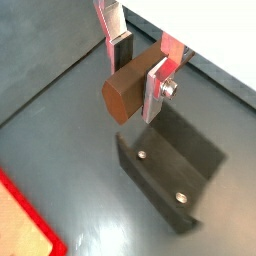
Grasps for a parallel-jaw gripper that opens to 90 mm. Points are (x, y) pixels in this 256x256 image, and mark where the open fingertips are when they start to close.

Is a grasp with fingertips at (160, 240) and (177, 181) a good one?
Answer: Yes

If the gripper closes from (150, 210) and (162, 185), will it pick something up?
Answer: Yes

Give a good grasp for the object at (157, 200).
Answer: [[142, 200], [155, 179]]

